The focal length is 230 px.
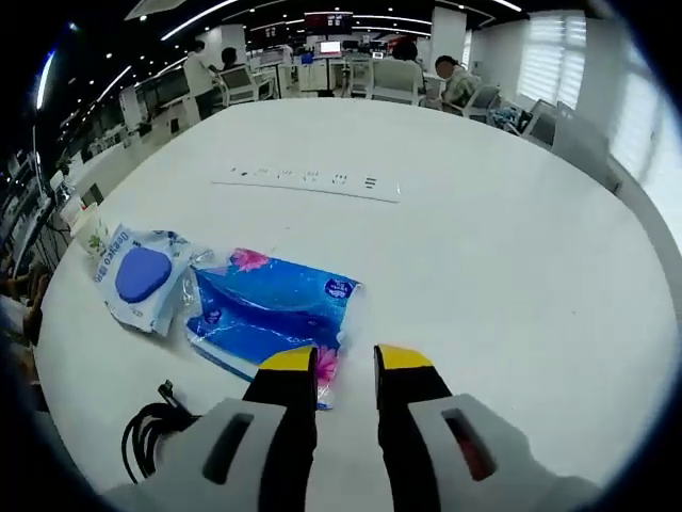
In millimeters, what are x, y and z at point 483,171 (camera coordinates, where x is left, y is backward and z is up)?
(-258, -342, 151)

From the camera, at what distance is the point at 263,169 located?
0.329m

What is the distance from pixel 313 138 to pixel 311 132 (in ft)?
0.120

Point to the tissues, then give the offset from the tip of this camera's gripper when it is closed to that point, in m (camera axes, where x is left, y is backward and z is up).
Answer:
(272, 309), offset (0.063, -0.024, 0.014)

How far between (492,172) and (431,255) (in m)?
0.287

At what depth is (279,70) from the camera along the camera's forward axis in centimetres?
263.1

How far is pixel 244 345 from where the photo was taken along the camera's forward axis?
14.4 centimetres

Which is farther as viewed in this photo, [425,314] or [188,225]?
[188,225]

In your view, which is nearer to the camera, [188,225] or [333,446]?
[333,446]

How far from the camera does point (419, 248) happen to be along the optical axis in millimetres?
219

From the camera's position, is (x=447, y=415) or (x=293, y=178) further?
(x=293, y=178)

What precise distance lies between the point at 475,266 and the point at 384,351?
161 mm

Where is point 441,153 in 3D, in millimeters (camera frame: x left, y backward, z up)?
(-188, -377, 192)

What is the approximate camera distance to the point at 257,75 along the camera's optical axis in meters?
2.029

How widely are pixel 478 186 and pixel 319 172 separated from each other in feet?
0.834

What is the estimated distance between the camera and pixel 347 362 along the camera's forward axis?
0.486 ft

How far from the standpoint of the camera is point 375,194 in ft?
0.913

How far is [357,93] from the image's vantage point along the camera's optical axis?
7.205 ft
